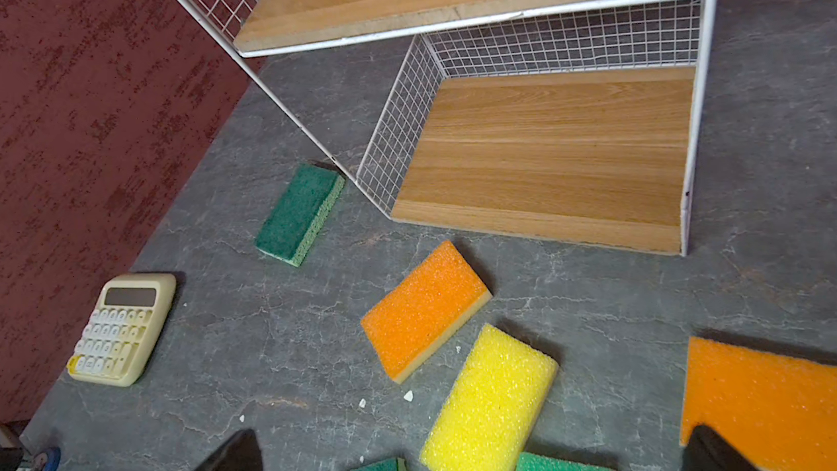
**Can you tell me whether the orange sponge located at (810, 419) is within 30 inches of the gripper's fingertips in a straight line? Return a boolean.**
true

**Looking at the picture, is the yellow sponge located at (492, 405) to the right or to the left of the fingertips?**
right

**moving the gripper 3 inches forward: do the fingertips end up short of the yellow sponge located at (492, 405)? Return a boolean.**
true

